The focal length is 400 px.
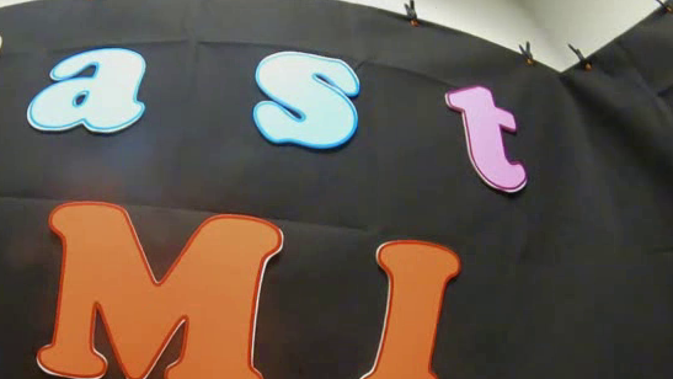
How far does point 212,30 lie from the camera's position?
2.548ft

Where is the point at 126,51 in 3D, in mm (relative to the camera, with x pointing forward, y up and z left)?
(678, 345, 382)

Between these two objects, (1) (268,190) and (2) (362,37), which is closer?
(1) (268,190)

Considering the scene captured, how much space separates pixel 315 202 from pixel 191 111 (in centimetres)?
27.0

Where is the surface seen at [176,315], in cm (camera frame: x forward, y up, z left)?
(48.3, -19.6, 21.8)

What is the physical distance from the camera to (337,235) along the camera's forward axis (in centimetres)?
59.8

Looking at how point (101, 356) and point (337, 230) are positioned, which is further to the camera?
point (337, 230)

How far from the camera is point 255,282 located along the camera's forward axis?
531mm

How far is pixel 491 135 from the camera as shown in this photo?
85.1 centimetres

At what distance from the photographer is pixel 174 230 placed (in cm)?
52.4

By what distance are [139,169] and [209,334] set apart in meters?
0.306

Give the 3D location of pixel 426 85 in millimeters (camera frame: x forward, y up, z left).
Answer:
(836, 263, -210)

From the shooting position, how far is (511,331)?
661 mm

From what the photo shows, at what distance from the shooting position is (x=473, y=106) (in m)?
0.879

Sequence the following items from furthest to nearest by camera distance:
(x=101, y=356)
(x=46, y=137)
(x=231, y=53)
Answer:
(x=231, y=53), (x=46, y=137), (x=101, y=356)

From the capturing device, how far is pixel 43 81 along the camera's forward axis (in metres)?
0.588

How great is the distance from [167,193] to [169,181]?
0.077 ft

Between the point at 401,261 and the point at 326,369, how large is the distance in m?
0.223

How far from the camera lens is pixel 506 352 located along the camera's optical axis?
2.127 feet

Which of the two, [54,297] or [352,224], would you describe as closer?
[54,297]

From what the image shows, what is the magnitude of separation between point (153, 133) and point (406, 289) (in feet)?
1.620

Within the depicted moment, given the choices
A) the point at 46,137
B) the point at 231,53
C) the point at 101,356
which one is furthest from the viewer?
the point at 231,53

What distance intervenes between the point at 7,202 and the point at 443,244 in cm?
72.3
